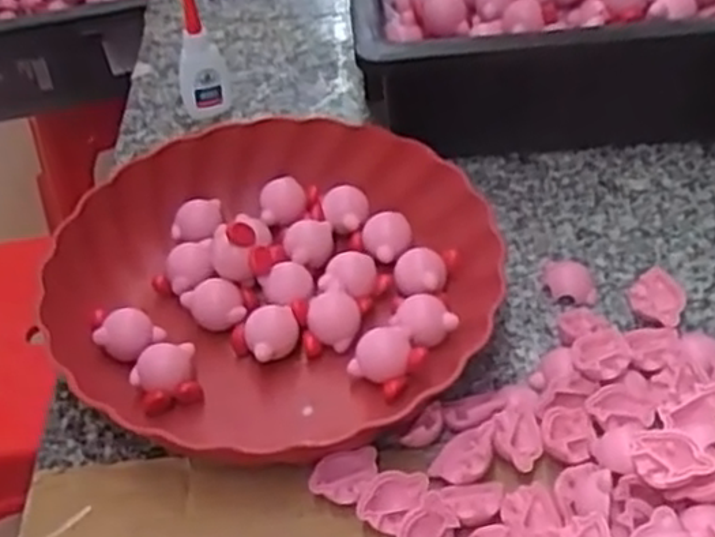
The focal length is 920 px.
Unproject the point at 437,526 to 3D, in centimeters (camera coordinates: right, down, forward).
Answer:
(3.6, 11.5, 40.0)

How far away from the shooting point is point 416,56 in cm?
53.5

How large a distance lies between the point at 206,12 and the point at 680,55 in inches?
14.33

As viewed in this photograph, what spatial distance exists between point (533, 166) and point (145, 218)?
0.248m

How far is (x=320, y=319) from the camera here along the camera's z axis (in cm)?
49.3

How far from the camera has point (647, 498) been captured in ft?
1.317

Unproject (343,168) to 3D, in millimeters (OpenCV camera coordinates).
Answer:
(-9, -59, 560)

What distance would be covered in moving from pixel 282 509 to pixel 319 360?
0.093 metres

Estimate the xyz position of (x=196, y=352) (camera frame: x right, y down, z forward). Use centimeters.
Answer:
(-8.7, 4.6, 49.1)

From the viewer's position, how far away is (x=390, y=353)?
471mm

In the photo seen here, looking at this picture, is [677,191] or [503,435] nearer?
[503,435]

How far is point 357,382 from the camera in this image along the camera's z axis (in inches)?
18.82

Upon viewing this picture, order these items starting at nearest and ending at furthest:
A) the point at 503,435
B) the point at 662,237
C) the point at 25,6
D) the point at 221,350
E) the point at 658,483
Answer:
1. the point at 658,483
2. the point at 503,435
3. the point at 221,350
4. the point at 662,237
5. the point at 25,6

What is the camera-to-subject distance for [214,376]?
1.611 ft

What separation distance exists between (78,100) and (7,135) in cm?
167.0

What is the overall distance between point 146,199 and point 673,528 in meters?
0.334

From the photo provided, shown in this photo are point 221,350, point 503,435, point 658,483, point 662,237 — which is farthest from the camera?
point 662,237

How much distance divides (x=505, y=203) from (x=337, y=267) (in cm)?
13.4

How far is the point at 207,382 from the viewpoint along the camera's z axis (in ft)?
1.609

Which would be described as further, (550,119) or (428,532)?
(550,119)

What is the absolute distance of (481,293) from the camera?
1.626ft

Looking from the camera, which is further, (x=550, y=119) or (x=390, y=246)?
(x=550, y=119)

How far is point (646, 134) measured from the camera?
0.597 m
